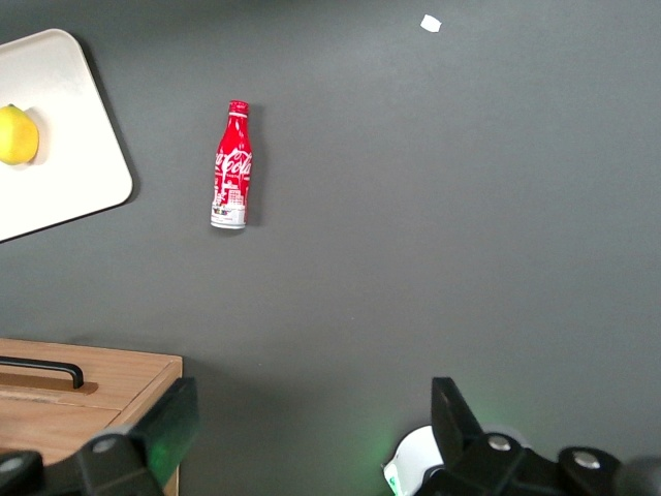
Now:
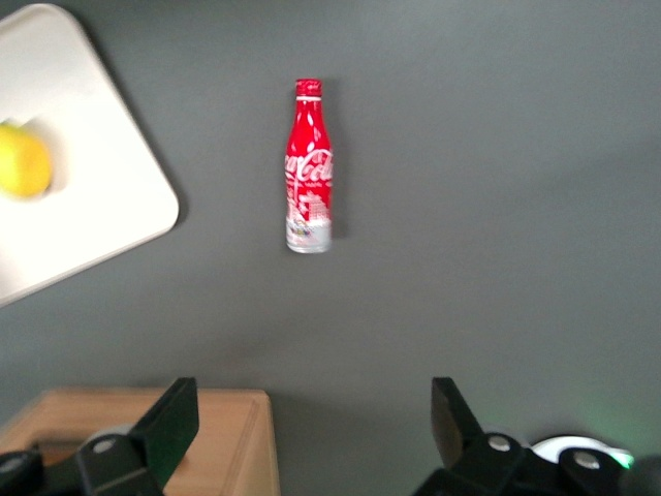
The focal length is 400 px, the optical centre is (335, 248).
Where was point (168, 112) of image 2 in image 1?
[136, 114]
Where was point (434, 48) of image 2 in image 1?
[332, 92]
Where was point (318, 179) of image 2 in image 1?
[237, 172]
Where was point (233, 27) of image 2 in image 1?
[191, 62]
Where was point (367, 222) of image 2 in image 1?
[276, 215]
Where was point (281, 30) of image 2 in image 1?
[225, 68]
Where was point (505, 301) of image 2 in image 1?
[383, 292]
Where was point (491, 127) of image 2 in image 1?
[371, 153]
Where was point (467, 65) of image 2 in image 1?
[355, 107]
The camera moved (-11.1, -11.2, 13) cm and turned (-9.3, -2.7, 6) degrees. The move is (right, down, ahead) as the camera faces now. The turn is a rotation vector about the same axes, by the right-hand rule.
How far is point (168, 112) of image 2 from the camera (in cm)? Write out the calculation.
Same point in image 1: (136, 114)
Lens distortion: small
With the camera's turn undone = (136, 114) rotated by (9.3, 2.7, -6) degrees = (130, 64)
Disparity in y = 64 − 112 = -48 px
Pixels from centre = 64 − 248 = -184 px
Depth = (focal length × move down − pixels from centre × move ahead) / disparity = (400 × (-11.2) − (-184) × 13) / (-48) = (-4480 − (-2392)) / (-48) = -2088 / (-48) = 43.5 cm
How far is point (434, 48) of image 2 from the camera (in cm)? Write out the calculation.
Same point in image 1: (332, 92)
Lens distortion: small
With the camera's turn undone = (332, 92) rotated by (9.3, 2.7, -6) degrees = (330, 12)
Disparity in x = 330 − 434 = -104 px
Pixels from centre = 330 − 335 = -5 px
Depth = (focal length × move right − pixels from centre × move ahead) / disparity = (400 × (-11.1) − (-5) × 13) / (-104) = (-4440 − (-65)) / (-104) = -4375 / (-104) = 42.1 cm
